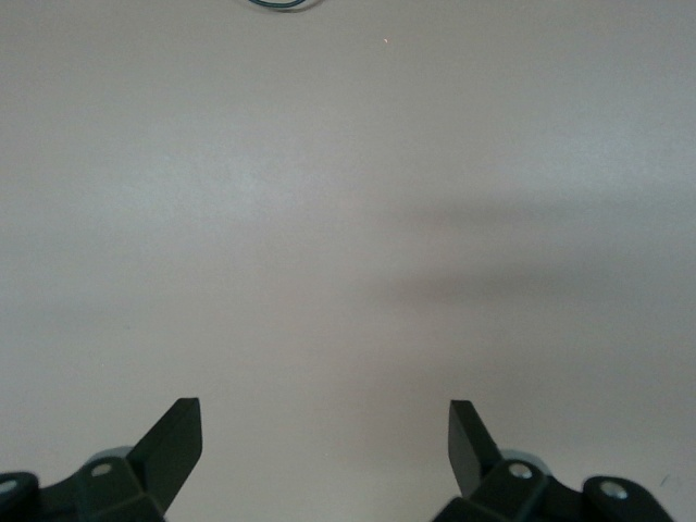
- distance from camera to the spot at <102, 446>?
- Somewhere near 65.5 centimeters.
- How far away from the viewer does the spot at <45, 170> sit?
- 54.6 centimeters, roughly.
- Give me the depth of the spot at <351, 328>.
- The spot at <351, 328> sits about 56.4 centimeters away.
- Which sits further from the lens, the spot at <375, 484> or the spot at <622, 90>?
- The spot at <375, 484>.
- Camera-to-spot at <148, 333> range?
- Roughly 57.5 centimeters.
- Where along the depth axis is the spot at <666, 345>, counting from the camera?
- 55.0 centimeters, roughly.
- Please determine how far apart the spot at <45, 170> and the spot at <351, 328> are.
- Just about 45.1 centimeters.
